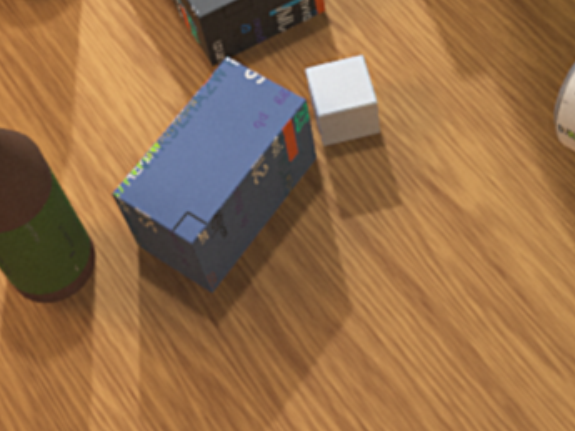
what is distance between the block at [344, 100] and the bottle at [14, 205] 23.2 cm
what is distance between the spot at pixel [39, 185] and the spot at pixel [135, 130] 16.5 cm
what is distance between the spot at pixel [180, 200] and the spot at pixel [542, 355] 23.8 cm
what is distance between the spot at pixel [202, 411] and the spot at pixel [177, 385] 2.4 cm
